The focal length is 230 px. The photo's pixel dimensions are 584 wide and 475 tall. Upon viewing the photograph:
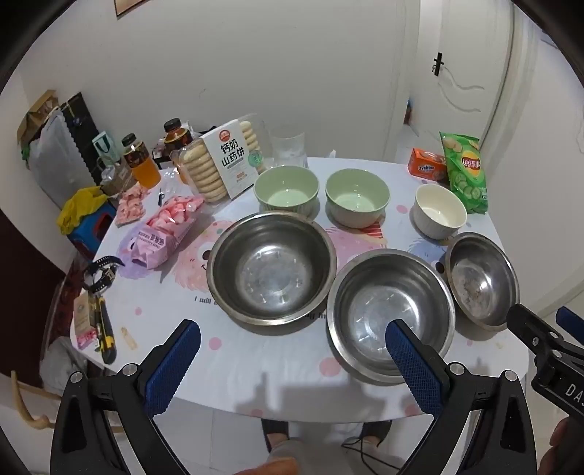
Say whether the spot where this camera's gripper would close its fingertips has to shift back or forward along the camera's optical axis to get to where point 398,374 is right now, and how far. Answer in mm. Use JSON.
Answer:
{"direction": "forward", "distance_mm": 93}

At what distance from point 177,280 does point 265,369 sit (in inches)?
8.51

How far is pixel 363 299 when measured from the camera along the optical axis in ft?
1.03

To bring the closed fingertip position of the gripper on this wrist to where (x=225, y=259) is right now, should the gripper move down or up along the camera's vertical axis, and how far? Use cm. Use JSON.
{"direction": "up", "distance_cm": 3.1}

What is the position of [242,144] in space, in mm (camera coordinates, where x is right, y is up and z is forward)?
(-102, 225, 404)

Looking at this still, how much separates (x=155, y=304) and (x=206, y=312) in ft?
0.35

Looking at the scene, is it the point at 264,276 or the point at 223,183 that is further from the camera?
the point at 223,183

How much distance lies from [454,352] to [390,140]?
3.450 ft

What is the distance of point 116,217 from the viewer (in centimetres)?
46.2

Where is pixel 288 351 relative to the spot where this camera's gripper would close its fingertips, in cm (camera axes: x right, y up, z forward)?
(-0.6, -9.4, 16.0)

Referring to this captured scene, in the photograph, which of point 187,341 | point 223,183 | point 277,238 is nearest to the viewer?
point 187,341

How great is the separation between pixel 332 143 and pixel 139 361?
3.797 ft

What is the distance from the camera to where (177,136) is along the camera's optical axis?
39.3 cm

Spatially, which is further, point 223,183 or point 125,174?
point 125,174

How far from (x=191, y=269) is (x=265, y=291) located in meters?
0.14

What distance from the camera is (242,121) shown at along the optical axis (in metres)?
0.39

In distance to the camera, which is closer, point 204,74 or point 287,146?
point 287,146

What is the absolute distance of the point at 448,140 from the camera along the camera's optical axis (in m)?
0.35

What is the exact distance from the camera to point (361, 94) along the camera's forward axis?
2.576 ft

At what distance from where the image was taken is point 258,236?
1.195 ft

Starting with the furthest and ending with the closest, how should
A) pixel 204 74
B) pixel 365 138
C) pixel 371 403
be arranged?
pixel 365 138 > pixel 204 74 > pixel 371 403

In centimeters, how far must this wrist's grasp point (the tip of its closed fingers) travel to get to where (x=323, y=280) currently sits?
17.3

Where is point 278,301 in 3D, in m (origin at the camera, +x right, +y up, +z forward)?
(-0.022, -0.065, 0.330)

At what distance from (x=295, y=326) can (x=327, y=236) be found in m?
0.14

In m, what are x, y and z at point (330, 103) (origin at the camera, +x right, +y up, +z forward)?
(0.167, 0.700, 0.845)

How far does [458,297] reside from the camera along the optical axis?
25.6cm

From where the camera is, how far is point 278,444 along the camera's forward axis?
23.47 inches
